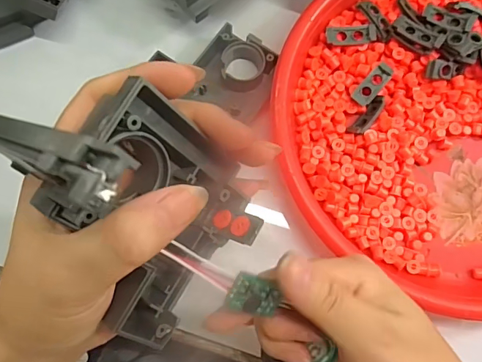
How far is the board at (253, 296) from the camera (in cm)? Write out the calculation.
Opposite edges: (229, 289), (282, 302)
Real size: about 2.4 cm
Size in the image = sqrt((282 - 229)^2 + (302 - 289)^2) = 55 px
Focal length: about 440 px
Depth = focal length * real size / size in the image = 440 * 2.4 / 55 = 19.2 cm
